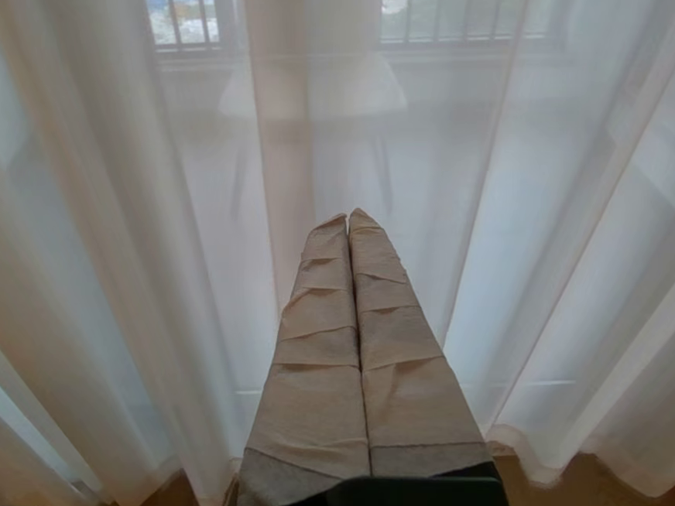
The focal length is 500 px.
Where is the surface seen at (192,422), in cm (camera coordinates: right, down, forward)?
(-27.1, 31.5, 91.0)

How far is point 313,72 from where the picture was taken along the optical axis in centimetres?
51.8

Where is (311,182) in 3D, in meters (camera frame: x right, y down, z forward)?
(-0.032, -0.084, 0.598)

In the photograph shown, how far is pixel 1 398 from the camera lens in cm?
72.9

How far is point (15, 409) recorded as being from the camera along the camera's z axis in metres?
0.759

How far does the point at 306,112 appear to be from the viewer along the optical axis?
544 mm

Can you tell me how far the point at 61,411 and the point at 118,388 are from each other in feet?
0.328

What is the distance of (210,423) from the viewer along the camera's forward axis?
94.5 centimetres

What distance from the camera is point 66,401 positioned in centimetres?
79.4

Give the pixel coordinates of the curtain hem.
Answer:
(528,453)

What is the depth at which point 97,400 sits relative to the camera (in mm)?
816

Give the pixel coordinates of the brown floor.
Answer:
(621, 492)

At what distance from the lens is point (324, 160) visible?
1.920ft
